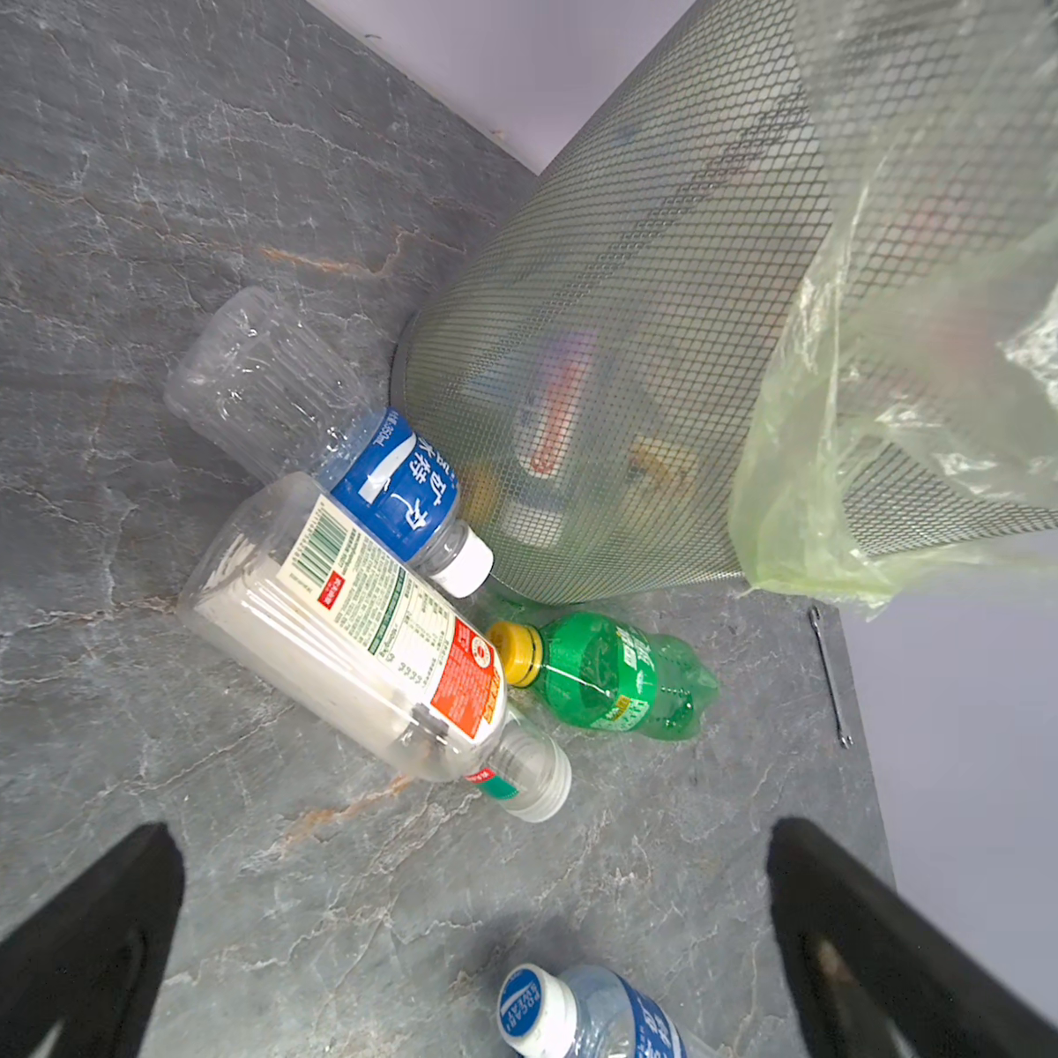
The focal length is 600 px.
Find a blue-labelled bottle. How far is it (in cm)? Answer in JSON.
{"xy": [265, 391], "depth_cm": 23.3}
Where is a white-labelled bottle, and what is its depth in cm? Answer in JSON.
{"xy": [301, 597], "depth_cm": 20.6}
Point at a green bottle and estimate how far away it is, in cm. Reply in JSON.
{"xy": [618, 677], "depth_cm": 32.3}
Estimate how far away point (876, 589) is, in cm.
21.2
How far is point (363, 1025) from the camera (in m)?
0.251
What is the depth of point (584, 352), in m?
0.240
